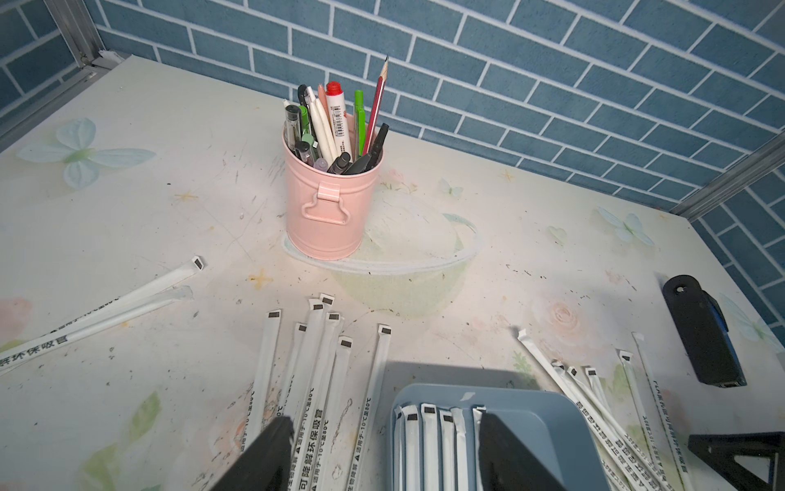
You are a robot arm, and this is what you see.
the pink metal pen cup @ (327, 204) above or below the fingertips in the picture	Above.
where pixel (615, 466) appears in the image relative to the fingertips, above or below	Below.
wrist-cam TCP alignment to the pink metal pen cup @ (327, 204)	Left 5.2 centimeters; up 1.9 centimeters.
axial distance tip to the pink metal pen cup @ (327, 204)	18.5 centimeters.
